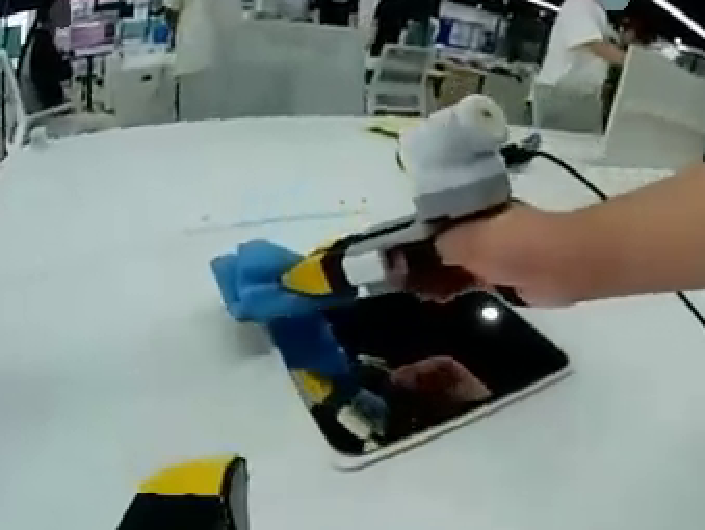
So which is further, pixel column 146, row 117 or pixel column 579, row 441?
=> pixel column 146, row 117
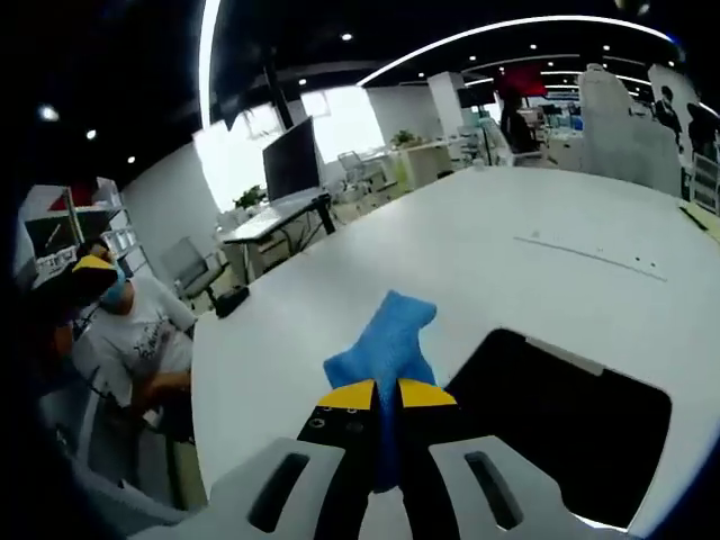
So which is further, pixel column 352, row 397 or pixel column 329, row 77?
=> pixel column 329, row 77
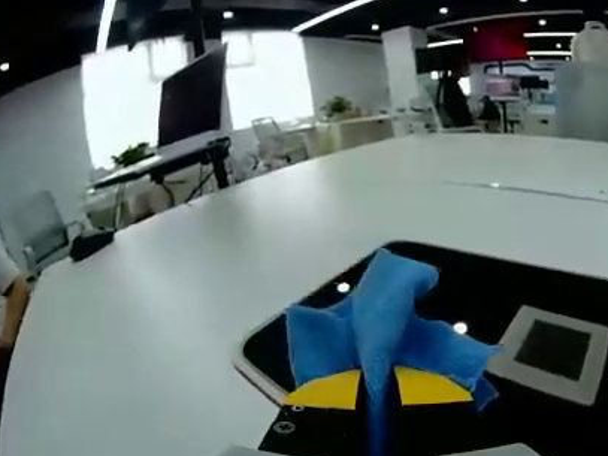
So which is further, the blue cleaning cloth seen at column 381, row 322 or pixel column 413, row 109?
=> pixel column 413, row 109
